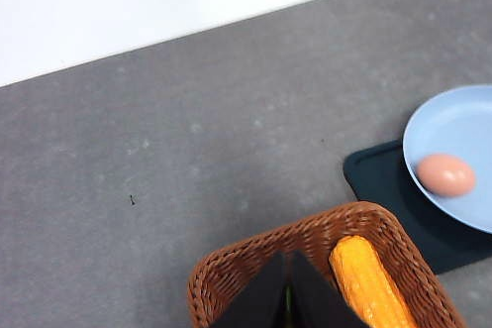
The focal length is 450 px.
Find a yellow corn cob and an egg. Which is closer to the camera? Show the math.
Yellow corn cob: at (370, 290), depth ≈ 37.8 cm
Egg: at (442, 173), depth ≈ 47.7 cm
Compare the depths: 37.8 < 47.7
Closer to the camera: yellow corn cob
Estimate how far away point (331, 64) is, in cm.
66.6
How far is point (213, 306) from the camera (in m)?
0.393
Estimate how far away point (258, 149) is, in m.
0.571
